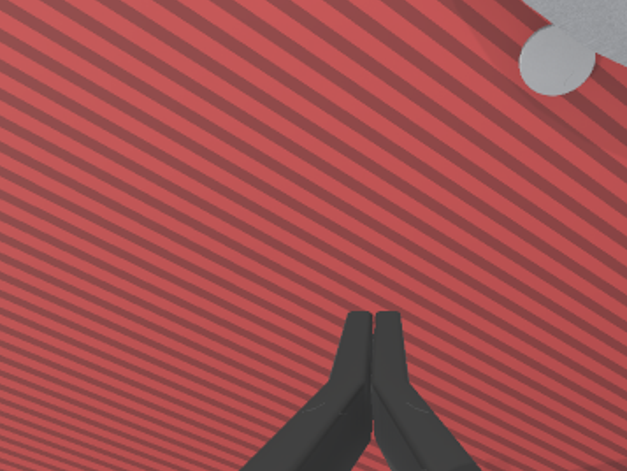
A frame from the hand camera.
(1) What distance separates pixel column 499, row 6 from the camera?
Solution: About 19.2 centimetres
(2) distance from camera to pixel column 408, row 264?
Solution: About 26.1 centimetres
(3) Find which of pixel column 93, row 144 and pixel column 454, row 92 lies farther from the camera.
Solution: Pixel column 93, row 144
